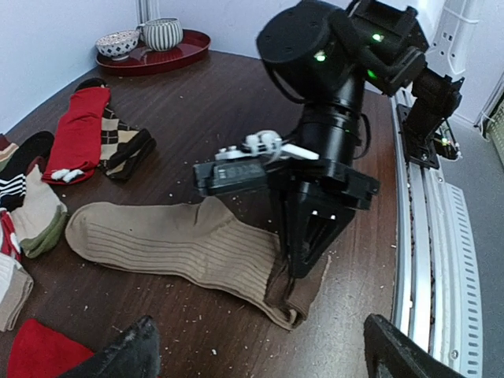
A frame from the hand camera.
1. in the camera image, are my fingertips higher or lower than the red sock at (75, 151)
Lower.
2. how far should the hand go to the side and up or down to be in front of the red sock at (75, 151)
Left: 26.1 cm, up: 1.5 cm.
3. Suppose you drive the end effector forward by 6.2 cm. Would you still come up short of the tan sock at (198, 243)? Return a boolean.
True
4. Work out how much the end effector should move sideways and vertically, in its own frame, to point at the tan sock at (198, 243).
Left: 6.4 cm, down: 6.5 cm.
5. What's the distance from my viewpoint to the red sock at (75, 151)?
30.7 cm.
